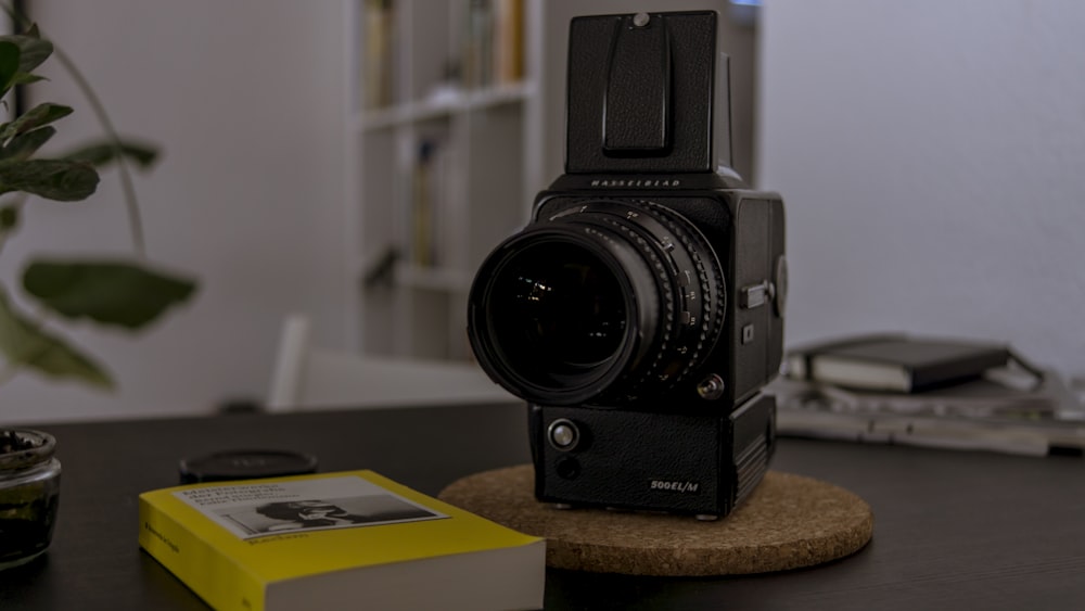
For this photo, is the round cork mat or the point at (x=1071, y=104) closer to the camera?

the round cork mat

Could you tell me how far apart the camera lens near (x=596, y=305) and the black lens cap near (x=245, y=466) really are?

0.207 meters

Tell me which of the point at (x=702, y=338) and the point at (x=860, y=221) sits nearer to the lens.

the point at (x=702, y=338)

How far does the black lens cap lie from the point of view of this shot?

0.802 meters

